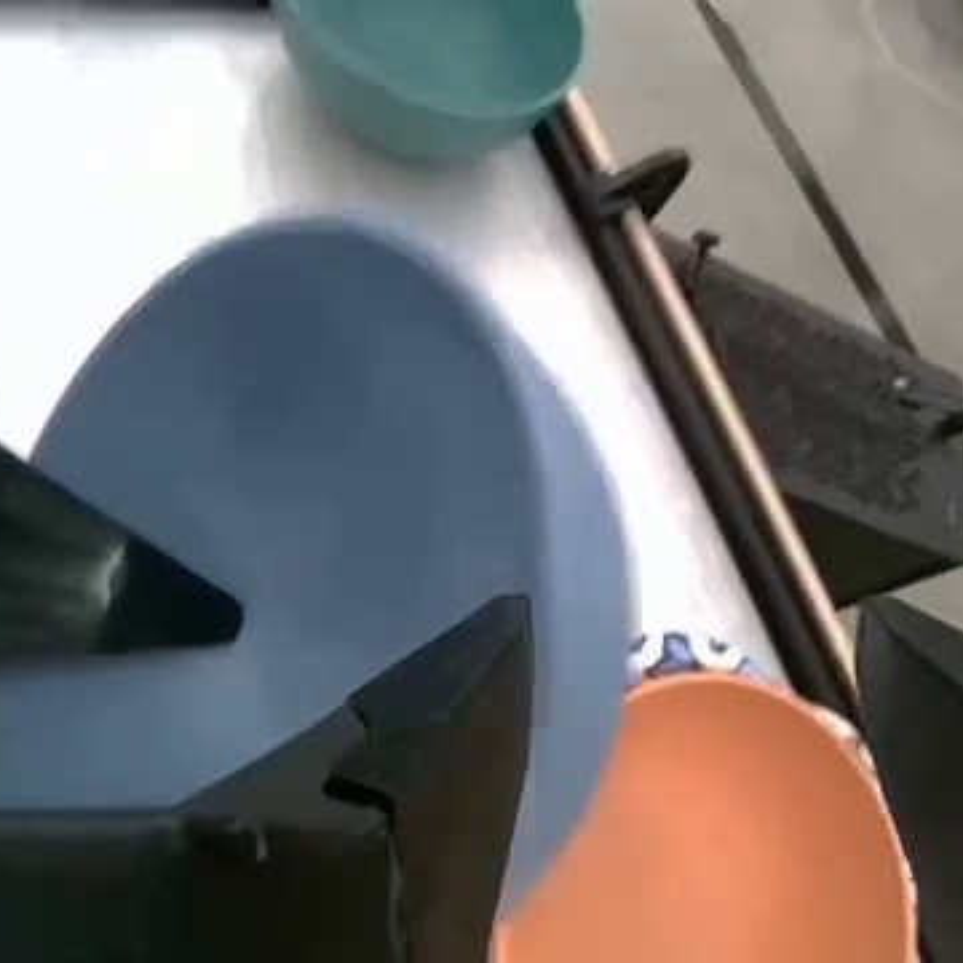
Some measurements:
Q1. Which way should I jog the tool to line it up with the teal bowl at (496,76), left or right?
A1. left

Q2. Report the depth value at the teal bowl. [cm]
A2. 46 cm

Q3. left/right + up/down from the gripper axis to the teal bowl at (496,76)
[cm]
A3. 7 cm left, 10 cm up

